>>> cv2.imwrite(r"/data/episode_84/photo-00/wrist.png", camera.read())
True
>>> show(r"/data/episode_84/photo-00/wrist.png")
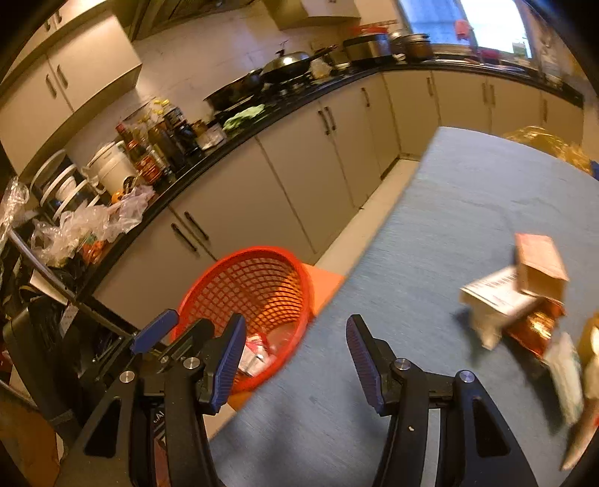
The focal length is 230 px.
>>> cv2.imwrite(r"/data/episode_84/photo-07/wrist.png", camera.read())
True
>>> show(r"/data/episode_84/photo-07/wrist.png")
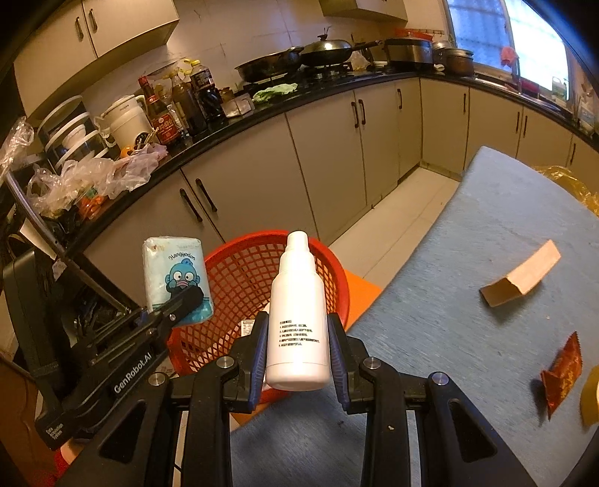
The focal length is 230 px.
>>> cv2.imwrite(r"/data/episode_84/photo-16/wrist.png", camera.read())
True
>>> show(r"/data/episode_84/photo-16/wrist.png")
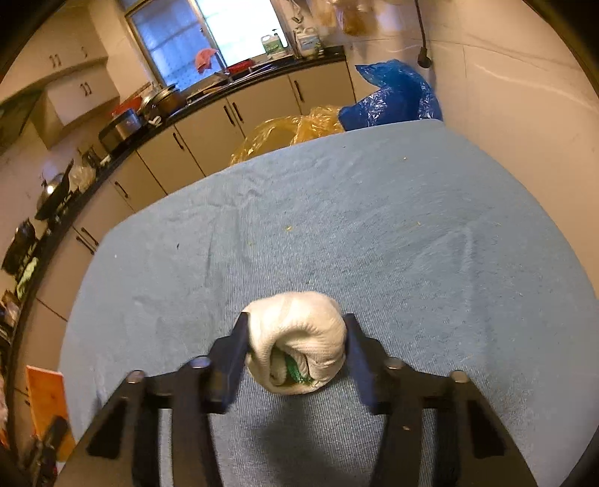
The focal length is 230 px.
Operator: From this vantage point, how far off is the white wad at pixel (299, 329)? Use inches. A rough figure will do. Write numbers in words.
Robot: Four inches.
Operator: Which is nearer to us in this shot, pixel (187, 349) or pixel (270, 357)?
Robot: Pixel (270, 357).
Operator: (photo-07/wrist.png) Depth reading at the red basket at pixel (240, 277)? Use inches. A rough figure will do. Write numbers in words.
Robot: Thirteen inches.
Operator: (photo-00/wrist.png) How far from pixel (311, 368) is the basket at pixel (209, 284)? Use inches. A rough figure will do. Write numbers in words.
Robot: Nine inches.
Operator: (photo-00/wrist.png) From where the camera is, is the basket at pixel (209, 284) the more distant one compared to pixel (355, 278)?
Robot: Yes.
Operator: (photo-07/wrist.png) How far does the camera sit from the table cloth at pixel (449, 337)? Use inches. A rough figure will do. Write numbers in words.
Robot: Six inches.
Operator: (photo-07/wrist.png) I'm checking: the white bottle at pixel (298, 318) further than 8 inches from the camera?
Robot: No.
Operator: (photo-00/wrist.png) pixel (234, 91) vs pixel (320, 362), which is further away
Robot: Pixel (234, 91).
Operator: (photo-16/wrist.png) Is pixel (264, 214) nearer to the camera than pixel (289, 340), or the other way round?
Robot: Pixel (289, 340).
